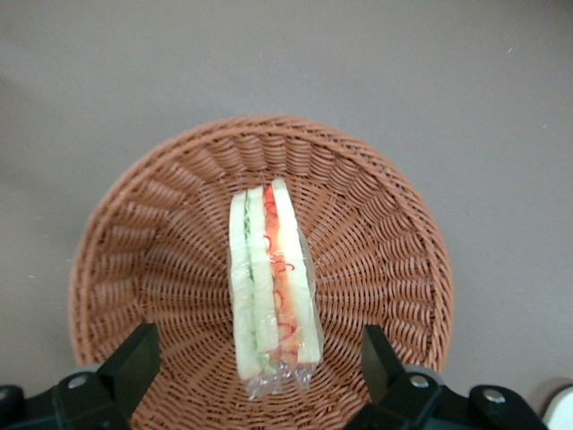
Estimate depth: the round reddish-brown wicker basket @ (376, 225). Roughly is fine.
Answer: 304 mm
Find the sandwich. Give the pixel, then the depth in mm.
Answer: (270, 285), 220 mm
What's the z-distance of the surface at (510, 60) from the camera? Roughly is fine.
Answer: 328 mm
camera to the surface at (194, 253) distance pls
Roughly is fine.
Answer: 304 mm
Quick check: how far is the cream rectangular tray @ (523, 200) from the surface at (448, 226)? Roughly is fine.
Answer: No cream rectangular tray in view
